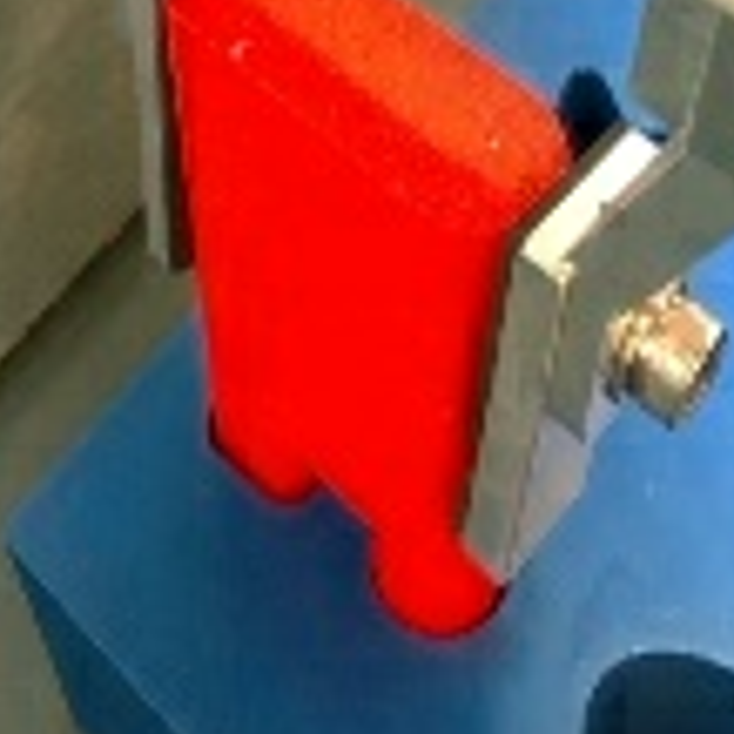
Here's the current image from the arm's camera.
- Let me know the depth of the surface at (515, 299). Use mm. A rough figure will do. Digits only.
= 112
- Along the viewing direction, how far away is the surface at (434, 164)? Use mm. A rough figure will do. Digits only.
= 117
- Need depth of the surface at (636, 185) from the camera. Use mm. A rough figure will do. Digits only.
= 106
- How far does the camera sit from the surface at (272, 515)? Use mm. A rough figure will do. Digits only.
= 176
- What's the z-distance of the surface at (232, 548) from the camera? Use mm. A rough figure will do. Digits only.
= 173
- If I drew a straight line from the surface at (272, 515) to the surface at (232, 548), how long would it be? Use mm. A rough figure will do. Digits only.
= 8
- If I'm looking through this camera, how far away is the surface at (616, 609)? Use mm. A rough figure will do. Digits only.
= 167
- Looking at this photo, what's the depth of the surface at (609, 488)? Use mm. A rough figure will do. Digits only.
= 178
